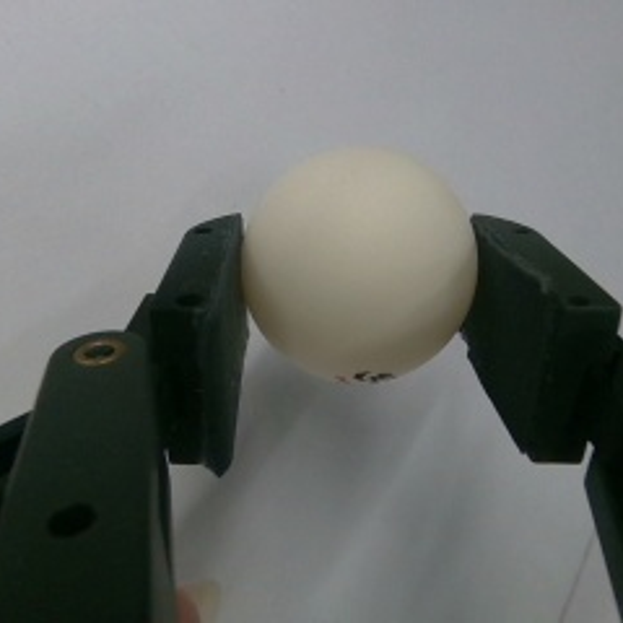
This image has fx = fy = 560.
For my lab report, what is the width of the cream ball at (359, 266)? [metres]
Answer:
0.037 m.
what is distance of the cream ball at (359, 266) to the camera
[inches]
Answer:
3.1 in.
